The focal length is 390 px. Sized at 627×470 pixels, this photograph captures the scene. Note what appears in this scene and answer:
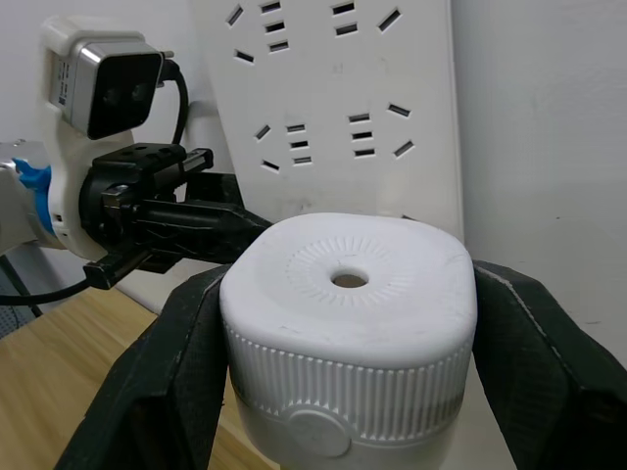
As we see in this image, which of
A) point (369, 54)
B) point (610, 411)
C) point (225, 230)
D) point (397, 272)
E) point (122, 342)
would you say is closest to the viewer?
point (610, 411)

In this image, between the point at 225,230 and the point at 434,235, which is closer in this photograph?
the point at 434,235

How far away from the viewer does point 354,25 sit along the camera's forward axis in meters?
0.114

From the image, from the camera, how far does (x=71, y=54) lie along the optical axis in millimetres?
152

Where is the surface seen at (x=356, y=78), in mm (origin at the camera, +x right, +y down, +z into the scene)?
(13, -49, 120)

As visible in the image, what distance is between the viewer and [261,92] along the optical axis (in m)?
0.135

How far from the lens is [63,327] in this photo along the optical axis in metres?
0.488

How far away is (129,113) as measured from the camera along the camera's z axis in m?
0.186

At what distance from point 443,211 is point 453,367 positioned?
6.8cm

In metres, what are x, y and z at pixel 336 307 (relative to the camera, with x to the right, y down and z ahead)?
(0.004, 0.015, 0.078)

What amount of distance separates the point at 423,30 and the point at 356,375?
9.4 centimetres

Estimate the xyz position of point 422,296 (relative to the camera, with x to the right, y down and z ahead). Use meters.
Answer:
(0.022, 0.013, 0.080)

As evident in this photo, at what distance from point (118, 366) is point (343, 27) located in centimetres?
10.7

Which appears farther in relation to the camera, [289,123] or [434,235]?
[289,123]

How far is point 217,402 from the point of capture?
80 millimetres

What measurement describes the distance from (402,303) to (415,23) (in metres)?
0.079

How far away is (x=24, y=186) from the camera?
19.3cm

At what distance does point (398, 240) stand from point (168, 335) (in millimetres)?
62

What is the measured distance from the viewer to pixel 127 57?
0.536ft

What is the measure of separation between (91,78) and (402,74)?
4.99 inches

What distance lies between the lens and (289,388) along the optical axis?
2.83 inches

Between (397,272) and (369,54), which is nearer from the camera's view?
(397,272)

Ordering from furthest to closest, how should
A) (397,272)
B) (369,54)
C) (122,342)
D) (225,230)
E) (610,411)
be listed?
(122,342) → (225,230) → (369,54) → (397,272) → (610,411)
